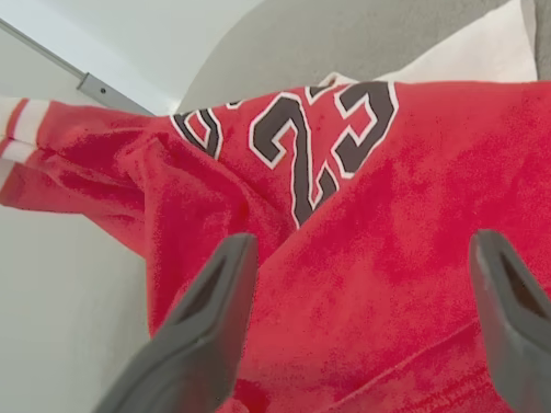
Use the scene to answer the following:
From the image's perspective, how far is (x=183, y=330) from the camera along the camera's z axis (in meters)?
0.084

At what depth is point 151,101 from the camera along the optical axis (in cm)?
128.6

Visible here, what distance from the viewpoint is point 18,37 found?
45.95 inches

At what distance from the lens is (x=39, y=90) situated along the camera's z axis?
1.193m

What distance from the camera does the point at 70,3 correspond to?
1.124 m

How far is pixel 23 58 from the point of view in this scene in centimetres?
118.0

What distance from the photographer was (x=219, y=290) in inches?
3.60
